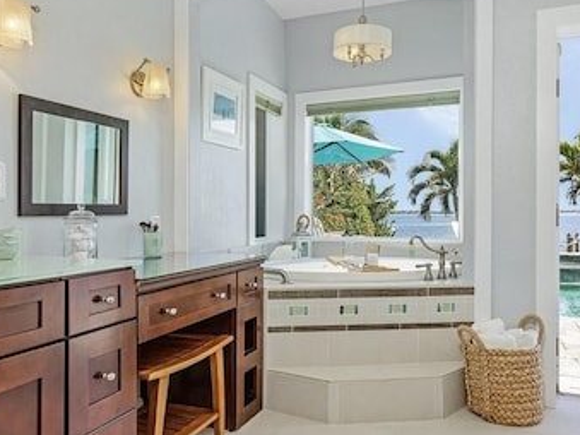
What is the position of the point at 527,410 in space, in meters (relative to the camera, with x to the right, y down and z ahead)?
(1.17, 0.95, 2.86)

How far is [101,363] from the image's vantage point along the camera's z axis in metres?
1.81

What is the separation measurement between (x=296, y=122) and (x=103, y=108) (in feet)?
8.21

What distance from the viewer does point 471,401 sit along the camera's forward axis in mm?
3008

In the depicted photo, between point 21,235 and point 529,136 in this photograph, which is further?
point 529,136

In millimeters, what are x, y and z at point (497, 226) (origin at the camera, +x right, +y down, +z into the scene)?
(1167, 51, 3238)

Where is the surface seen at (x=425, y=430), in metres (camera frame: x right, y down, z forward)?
(0.65, 1.02, 2.78)

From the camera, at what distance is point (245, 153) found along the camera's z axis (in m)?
4.30

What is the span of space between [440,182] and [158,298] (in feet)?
10.9

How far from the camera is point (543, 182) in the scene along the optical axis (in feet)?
10.3

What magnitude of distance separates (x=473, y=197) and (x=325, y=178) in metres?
2.07

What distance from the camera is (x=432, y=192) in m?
4.92

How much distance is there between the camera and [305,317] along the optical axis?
3.12 metres

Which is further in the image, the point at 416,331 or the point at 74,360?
the point at 416,331

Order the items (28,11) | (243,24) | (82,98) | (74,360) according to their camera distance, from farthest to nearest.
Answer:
(243,24) > (82,98) > (28,11) > (74,360)

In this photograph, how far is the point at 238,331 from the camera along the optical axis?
2789 millimetres

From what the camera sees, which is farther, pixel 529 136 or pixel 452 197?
pixel 452 197

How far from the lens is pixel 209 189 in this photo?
3.80 meters

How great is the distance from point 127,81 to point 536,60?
2.23 m

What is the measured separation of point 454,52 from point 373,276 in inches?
83.3

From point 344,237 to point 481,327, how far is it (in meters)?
1.98

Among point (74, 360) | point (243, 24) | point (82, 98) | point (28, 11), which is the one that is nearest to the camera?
point (74, 360)

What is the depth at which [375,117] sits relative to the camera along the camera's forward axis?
4969 millimetres
